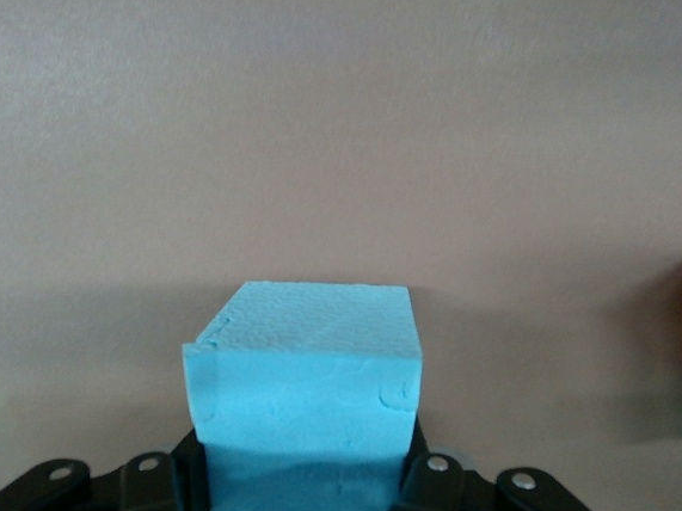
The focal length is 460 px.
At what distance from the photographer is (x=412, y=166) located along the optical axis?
16.4cm

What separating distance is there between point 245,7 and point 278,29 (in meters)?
0.01

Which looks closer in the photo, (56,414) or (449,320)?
(449,320)

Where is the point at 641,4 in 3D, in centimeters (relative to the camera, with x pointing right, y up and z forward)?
(9.7, 8.1, 14.8)

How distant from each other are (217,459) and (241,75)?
0.12 metres

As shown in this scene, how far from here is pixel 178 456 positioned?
0.12m

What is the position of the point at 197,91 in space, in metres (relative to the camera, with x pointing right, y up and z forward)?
(-0.052, 0.059, 0.167)

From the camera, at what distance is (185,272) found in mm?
181

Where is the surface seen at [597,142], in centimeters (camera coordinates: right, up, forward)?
(8.8, 3.9, 15.7)

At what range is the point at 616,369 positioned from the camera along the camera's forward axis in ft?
0.56

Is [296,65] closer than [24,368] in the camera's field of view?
Yes

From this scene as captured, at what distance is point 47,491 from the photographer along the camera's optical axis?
0.10 m

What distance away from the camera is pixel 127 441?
0.649ft

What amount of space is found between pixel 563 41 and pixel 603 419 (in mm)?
138

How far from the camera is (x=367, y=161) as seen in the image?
0.17 meters

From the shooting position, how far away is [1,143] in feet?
0.58

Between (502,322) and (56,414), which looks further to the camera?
(56,414)

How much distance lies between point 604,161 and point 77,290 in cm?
20.5

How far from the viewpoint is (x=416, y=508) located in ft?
0.31

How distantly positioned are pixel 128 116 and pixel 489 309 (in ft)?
0.50

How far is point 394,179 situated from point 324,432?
91 mm
